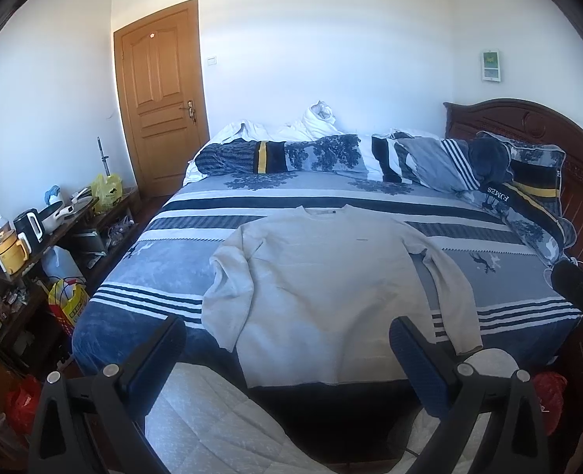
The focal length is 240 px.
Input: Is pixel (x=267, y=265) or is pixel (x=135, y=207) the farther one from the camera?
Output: Pixel (x=135, y=207), it's more distant.
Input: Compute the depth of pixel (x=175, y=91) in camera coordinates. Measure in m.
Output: Maybe 1.77 m.
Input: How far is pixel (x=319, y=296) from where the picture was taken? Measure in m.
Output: Looks like 0.49 m.
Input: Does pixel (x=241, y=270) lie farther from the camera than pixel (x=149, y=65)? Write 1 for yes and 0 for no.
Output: 0
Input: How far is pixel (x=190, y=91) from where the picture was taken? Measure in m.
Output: Roughly 1.79 m.
